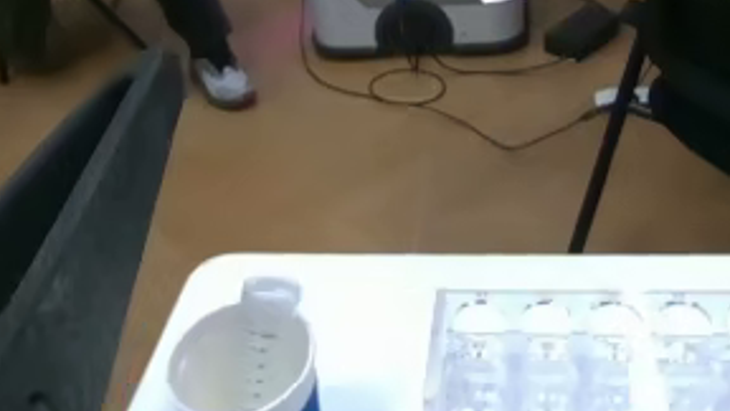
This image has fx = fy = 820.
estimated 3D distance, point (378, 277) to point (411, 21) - 1.55 meters
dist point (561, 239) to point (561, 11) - 0.93 meters
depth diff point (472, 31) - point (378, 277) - 1.50 meters
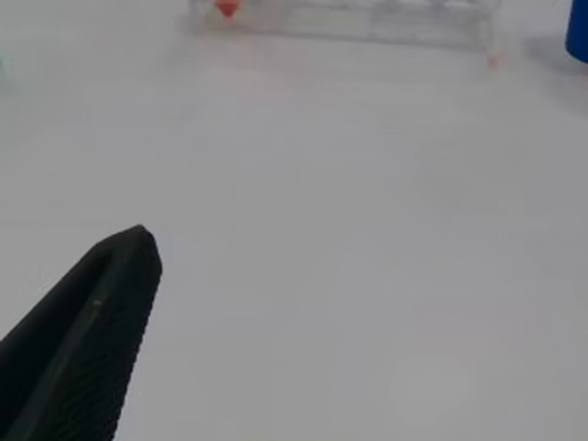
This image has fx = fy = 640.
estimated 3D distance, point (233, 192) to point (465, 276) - 0.14 meters
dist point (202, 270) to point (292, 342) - 0.06 meters
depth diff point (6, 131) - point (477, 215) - 0.07 meters
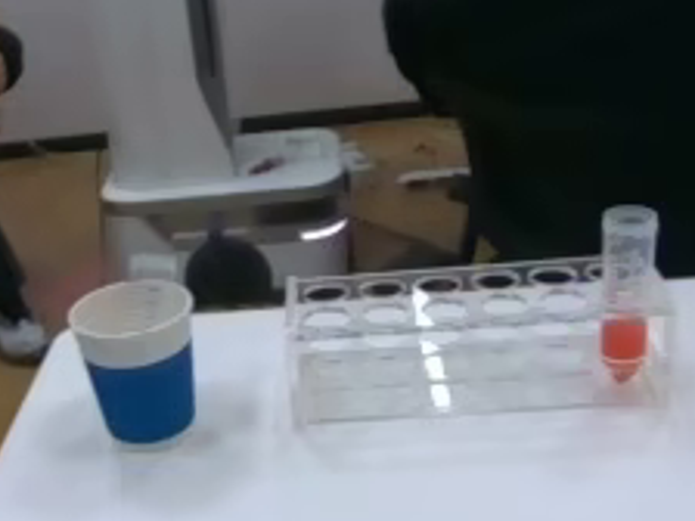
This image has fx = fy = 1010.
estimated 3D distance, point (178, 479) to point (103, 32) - 1.75 meters
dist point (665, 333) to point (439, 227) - 2.16 meters
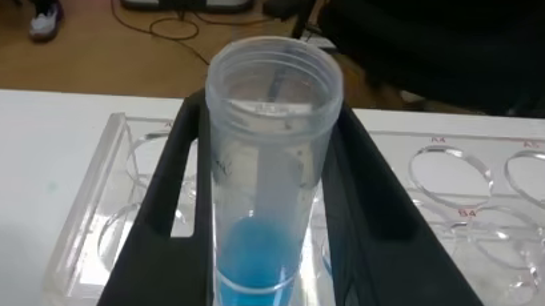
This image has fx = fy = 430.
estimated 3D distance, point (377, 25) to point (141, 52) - 1.02 meters
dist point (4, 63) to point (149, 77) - 0.55 meters
